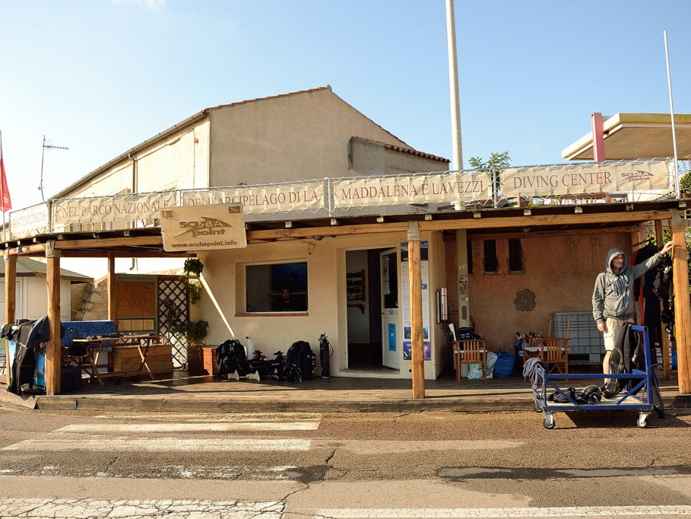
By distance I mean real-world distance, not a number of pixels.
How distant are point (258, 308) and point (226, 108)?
4.62 m

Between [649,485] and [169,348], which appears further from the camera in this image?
[169,348]

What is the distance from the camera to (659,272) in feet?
29.1

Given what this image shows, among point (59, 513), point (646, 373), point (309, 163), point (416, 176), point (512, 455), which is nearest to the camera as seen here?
point (59, 513)

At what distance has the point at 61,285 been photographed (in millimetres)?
18716

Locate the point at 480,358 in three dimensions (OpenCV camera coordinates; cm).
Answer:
(245, 181, 1052)

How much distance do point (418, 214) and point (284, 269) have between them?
183 inches

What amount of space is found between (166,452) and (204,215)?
4.32m

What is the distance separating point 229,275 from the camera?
13.1 m

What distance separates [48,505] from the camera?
4786 millimetres

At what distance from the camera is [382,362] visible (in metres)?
12.5

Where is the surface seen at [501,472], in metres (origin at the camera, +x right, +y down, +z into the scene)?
(1.49, 2.04, 5.52)

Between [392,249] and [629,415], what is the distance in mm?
5250

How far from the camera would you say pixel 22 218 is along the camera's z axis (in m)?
11.1

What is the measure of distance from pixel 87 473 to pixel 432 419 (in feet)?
14.8

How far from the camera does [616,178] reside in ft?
26.9

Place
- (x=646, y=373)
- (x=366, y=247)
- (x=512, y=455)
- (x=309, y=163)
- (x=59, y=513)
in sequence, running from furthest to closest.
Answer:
(x=309, y=163) → (x=366, y=247) → (x=646, y=373) → (x=512, y=455) → (x=59, y=513)

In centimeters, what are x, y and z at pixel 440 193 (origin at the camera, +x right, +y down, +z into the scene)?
(144, -100, 876)

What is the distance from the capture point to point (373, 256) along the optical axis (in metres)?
13.6

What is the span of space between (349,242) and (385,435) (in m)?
5.20

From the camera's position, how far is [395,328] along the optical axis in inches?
456

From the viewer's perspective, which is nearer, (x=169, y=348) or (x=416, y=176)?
(x=416, y=176)
